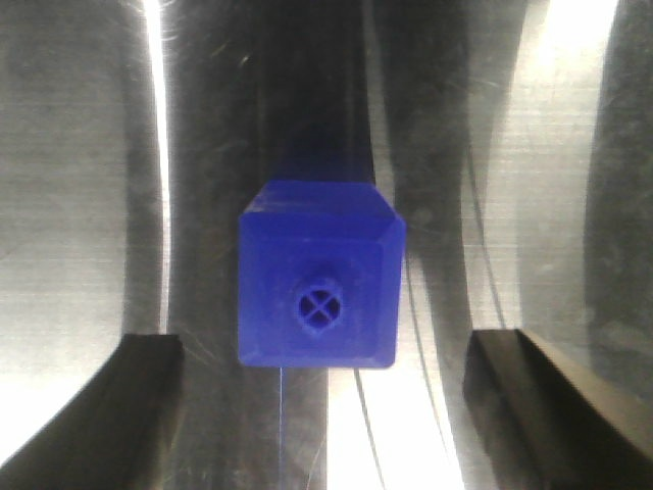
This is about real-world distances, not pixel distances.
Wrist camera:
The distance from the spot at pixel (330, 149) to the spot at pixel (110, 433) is 13.9 centimeters.
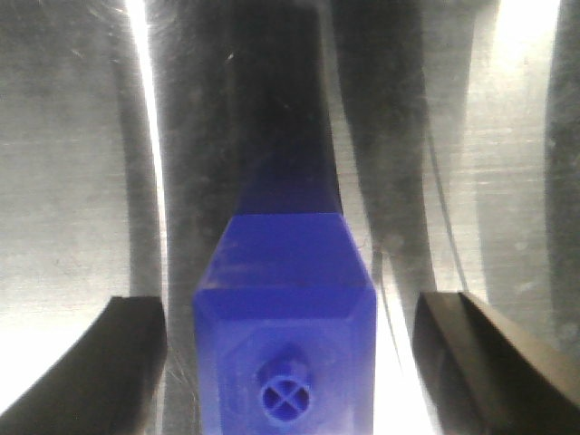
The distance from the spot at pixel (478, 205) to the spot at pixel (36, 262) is 17.5 centimeters.
